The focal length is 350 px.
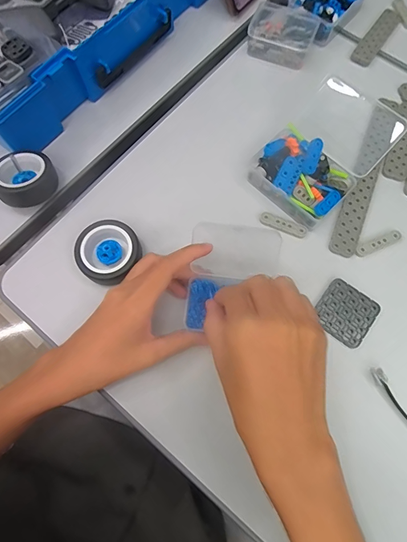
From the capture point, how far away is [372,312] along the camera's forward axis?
12.97 inches

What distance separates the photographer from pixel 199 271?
0.319 metres

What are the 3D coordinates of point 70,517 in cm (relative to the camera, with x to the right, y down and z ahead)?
(-13.9, 25.7, 37.2)

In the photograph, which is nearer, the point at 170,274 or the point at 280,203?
the point at 170,274

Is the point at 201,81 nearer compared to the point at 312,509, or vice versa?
the point at 312,509

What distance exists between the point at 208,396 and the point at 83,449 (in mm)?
217

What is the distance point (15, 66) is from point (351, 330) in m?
0.401

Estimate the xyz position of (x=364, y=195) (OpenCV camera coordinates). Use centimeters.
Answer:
(16.8, -7.9, 36.4)

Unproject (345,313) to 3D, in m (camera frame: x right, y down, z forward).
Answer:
(0.134, 0.039, 0.330)

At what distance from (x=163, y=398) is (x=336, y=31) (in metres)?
0.467

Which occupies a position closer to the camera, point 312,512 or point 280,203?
point 312,512

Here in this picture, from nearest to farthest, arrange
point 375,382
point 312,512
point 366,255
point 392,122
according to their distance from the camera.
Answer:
point 312,512 → point 375,382 → point 366,255 → point 392,122

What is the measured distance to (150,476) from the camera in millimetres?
422

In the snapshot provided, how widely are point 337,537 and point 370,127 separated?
381 mm

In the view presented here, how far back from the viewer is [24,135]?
383 millimetres

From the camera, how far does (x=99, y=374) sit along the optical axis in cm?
27.8

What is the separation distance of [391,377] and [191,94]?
363 millimetres

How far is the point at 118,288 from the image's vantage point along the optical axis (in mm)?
281

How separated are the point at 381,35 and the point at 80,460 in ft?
2.091

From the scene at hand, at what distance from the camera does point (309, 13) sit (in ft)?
1.357

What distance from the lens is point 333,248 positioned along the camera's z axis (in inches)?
13.80

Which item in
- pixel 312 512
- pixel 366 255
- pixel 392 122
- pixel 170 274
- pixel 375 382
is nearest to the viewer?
pixel 312 512

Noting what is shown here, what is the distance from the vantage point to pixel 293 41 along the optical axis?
1.336 feet
